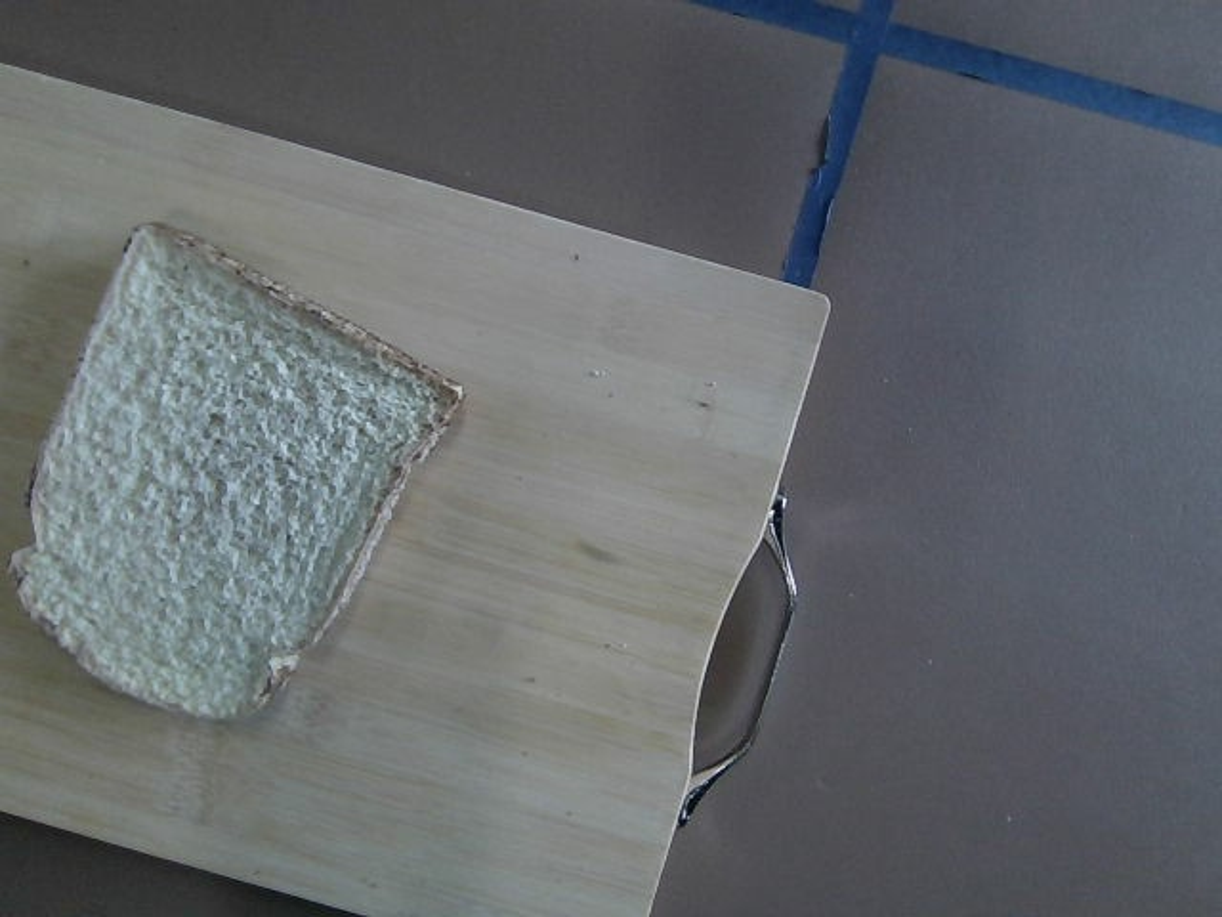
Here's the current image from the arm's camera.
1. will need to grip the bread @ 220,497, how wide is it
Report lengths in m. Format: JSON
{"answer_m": 0.108}
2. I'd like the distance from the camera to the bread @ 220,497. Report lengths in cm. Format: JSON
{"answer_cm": 28.2}
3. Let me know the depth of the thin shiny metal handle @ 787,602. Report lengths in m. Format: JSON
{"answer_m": 0.299}
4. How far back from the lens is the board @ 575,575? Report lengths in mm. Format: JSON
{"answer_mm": 287}
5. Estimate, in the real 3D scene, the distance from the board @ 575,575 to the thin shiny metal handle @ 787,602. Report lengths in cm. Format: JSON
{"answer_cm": 7.3}
